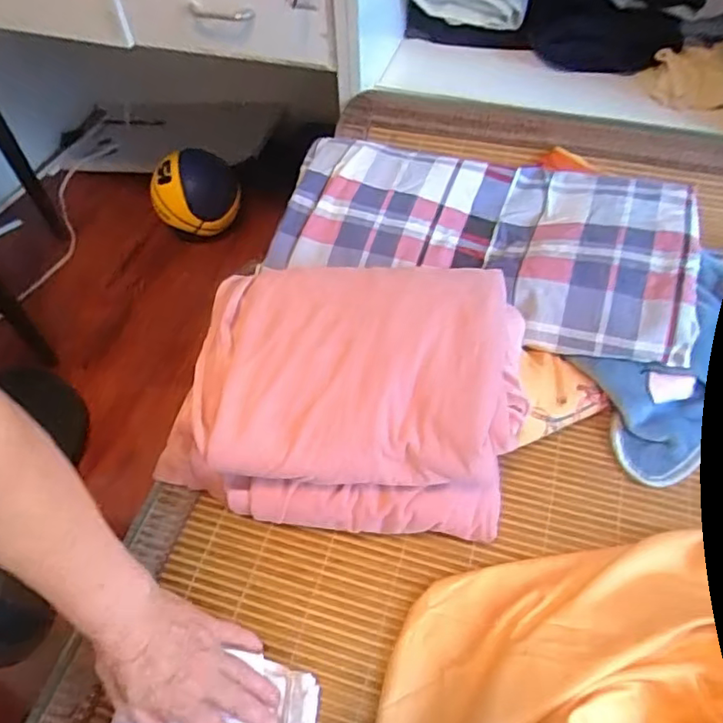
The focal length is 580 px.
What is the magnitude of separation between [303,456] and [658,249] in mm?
452

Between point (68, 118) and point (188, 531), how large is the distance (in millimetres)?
1590

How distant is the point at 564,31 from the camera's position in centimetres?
97.2

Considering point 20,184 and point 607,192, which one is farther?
point 20,184

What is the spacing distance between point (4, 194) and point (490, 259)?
1270 millimetres

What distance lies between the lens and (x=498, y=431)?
50.9cm

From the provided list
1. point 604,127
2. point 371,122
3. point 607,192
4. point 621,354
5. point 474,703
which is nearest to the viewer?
point 474,703

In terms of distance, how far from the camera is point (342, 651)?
0.535 m

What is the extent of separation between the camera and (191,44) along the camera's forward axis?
3.016 ft

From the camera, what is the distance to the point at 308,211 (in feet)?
2.456

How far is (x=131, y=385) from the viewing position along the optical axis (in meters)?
1.293

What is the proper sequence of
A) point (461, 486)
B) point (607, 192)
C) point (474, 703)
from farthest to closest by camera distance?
point (607, 192) > point (461, 486) > point (474, 703)

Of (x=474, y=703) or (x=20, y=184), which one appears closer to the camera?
(x=474, y=703)

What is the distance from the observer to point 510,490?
61.2 centimetres

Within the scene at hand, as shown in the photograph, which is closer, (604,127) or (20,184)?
(604,127)

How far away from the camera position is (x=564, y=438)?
2.105 ft

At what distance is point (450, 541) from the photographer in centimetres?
58.1

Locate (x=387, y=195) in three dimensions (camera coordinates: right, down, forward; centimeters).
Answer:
(3.3, -21.4, 75.6)

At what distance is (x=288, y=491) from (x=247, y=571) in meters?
0.101

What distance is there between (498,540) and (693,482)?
0.708 feet

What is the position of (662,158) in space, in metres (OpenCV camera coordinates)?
(0.419, -0.282, 0.814)

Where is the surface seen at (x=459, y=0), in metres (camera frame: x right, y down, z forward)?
(0.158, -0.581, 0.940)

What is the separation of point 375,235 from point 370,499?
1.118ft
